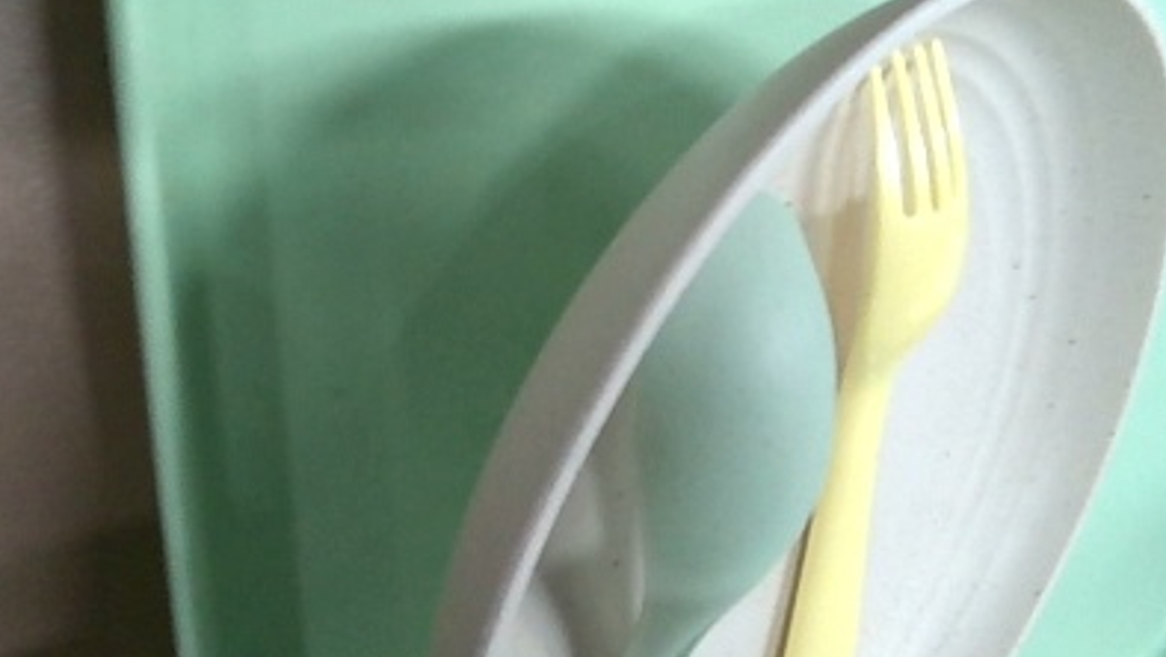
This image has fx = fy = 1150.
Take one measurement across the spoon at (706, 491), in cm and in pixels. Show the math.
Actual span ≈ 2.7 cm
Opposite edges: (636, 486), (810, 500)
Span in pixels = √((810 - 636)² + (500 - 486)²) = 175 px
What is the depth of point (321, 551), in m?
0.189
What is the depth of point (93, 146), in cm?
15.8
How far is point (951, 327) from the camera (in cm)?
21.3
